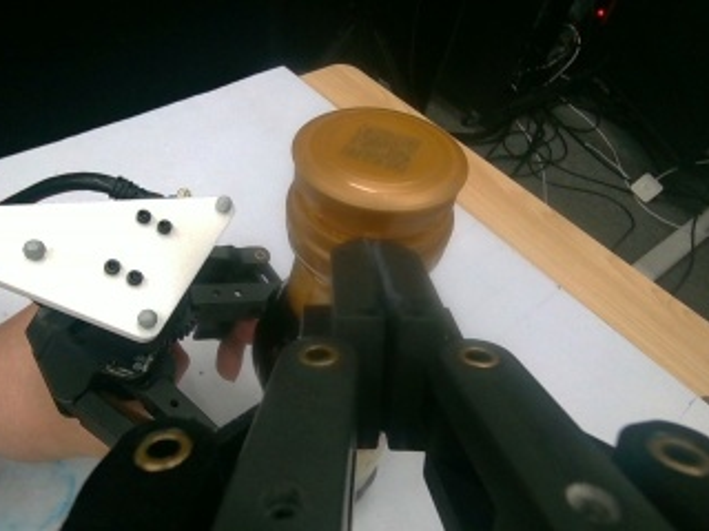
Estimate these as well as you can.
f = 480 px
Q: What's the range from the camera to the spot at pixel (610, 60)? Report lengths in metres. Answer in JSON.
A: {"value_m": 1.695}
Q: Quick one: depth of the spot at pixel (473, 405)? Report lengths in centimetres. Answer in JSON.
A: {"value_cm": 6.2}
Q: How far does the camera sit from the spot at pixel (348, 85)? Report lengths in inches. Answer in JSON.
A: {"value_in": 23.3}
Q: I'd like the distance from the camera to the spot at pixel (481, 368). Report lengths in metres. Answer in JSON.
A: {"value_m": 0.069}
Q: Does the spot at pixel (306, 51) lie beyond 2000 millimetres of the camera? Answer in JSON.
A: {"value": false}
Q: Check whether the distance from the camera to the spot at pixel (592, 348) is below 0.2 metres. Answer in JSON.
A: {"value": false}
